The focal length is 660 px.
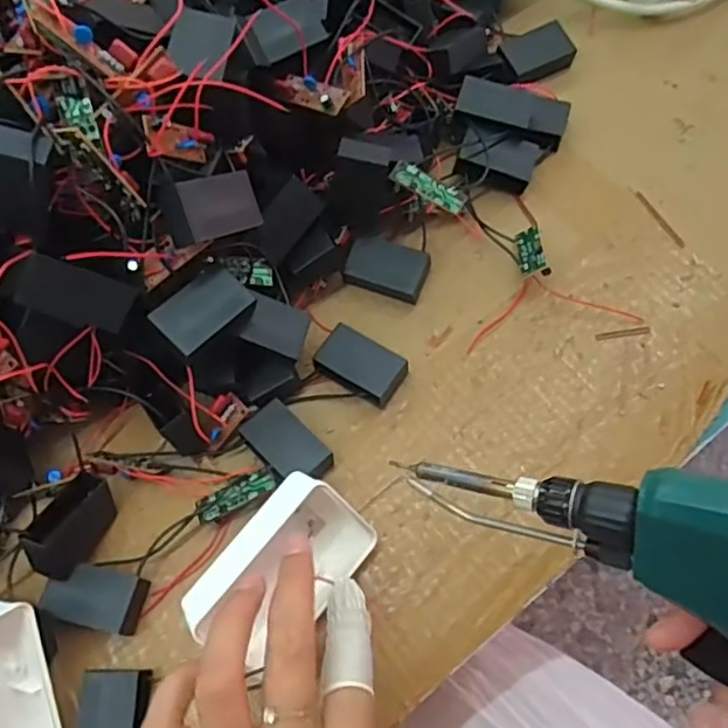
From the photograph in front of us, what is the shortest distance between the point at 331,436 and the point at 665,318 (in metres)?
0.208

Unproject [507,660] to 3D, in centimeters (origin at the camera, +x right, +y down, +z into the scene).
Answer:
(10.2, 21.2, 47.3)

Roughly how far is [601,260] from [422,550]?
21.0 centimetres

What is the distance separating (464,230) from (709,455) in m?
0.904

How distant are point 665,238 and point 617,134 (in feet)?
0.282

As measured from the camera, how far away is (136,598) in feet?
1.147

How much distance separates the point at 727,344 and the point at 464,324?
0.149 m

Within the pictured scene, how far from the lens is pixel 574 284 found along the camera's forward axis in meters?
0.407

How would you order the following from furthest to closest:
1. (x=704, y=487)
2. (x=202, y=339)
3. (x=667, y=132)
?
1. (x=667, y=132)
2. (x=202, y=339)
3. (x=704, y=487)

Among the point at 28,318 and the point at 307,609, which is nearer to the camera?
the point at 307,609

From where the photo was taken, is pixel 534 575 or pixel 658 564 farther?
pixel 534 575

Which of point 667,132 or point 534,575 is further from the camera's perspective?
point 667,132

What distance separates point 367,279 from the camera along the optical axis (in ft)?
1.318

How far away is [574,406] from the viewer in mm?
375

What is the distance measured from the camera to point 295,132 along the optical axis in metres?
0.404

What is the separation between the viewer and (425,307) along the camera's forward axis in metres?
0.409

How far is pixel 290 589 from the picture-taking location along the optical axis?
257 mm

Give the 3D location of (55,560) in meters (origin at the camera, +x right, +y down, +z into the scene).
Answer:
(-0.158, 0.101, 0.340)

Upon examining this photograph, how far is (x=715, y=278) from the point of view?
0.399 metres

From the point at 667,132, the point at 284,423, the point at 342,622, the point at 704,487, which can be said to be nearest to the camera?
the point at 704,487

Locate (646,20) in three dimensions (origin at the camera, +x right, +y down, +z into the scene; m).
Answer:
(0.209, -0.253, 0.490)

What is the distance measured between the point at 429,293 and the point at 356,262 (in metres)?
0.049

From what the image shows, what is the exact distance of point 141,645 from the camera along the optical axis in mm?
344
